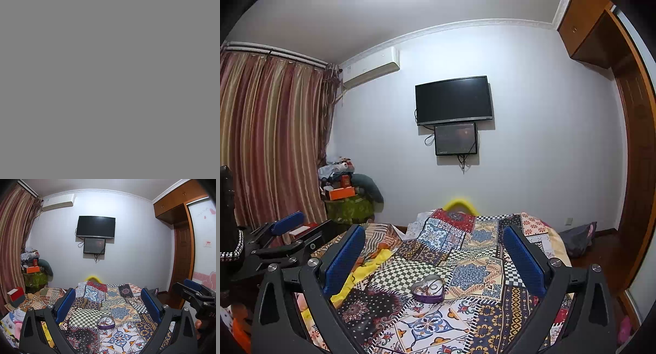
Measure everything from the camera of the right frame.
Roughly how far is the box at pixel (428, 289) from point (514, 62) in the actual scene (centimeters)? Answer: Close to 189.7 centimeters.
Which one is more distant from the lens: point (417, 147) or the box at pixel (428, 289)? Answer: Point (417, 147) is more distant.
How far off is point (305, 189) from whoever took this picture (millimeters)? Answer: That's 1506 millimeters.
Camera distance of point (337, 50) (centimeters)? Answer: Point (337, 50) sits about 145.2 centimeters away.
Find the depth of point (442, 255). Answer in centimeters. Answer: I'd say 67.9 centimeters.
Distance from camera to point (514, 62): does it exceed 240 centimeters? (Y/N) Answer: N.
